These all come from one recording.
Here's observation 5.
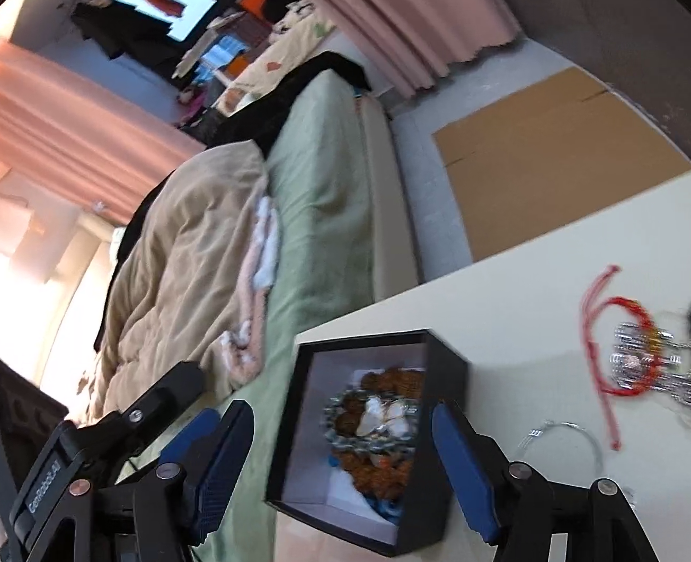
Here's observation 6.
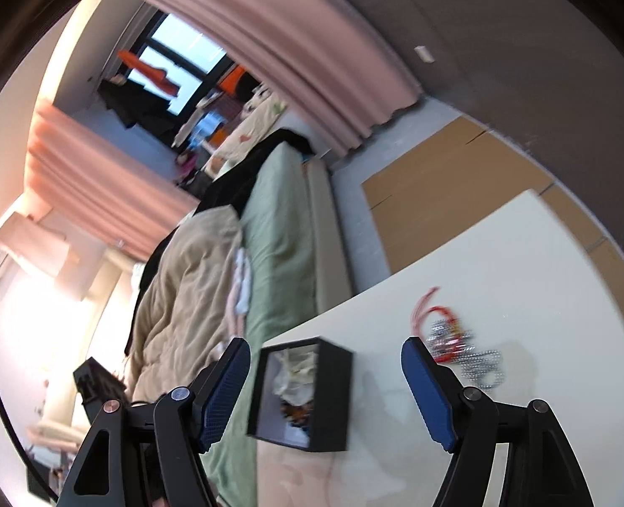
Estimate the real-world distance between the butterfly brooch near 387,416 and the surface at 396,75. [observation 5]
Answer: 57.2 inches
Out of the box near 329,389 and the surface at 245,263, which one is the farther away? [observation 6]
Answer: The surface at 245,263
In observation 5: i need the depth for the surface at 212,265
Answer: 19.1 inches
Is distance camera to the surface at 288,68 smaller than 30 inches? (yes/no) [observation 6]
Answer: No
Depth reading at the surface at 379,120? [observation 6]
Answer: 55.1 inches
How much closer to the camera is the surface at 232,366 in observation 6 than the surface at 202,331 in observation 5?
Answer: 12.5 inches
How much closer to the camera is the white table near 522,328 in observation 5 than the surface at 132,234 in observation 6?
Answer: 68.0 inches
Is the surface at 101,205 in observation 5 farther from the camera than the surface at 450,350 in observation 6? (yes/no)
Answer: Yes
